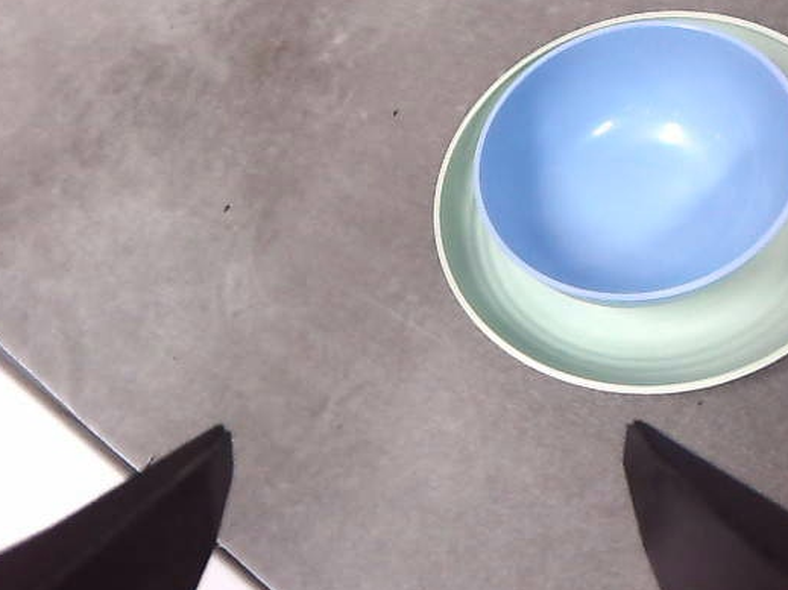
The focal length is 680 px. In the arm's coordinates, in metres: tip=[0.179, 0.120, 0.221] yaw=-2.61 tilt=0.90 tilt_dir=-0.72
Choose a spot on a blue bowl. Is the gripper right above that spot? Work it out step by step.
Blue bowl: pixel (639, 163)
Where the gripper would land: (598, 556)
Gap right in the picture ≈ 0.042 m
Gap up in the picture ≈ 0.189 m
Picture right, in the arm's axes = (cos(yaw), sin(yaw)) = (cos(-2.61), sin(-2.61)) = (-0.862, -0.507)
Picture up, in the arm's axes = (-sin(yaw), cos(yaw)) = (0.507, -0.862)
Move = gap right × picture right + gap up × picture up = 0.042 × (-0.862, -0.507) + 0.189 × (0.507, -0.862) = (0.060, -0.184) m
Goal = tip + move = (0.179, 0.120) + (0.060, -0.184) = (0.239, -0.064) m
Distance to move = √(0.060² + (-0.184)²) = 0.194 m
Lined up (within 0.02 m)? 0.194 ≥ 0.02, so no
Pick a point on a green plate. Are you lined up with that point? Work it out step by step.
Green plate: pixel (708, 337)
Where the gripper would land: (598, 556)
Gap right in the picture ≈ 0.059 m
Gap up in the picture ≈ 0.090 m
Picture right, in the arm's axes = (cos(yaw), sin(yaw)) = (cos(-2.61), sin(-2.61)) = (-0.862, -0.507)
Picture up, in the arm's axes = (-sin(yaw), cos(yaw)) = (0.507, -0.862)
Move = gap right × picture right + gap up × picture up = 0.059 × (-0.862, -0.507) + 0.090 × (0.507, -0.862) = (-0.005, -0.107) m
Goal = tip + move = (0.179, 0.120) + (-0.005, -0.107) = (0.174, 0.013) m
Distance to move = √((-0.005)² + (-0.107)²) = 0.107 m
Lined up (within 0.02 m)? 0.107 ≥ 0.02, so no
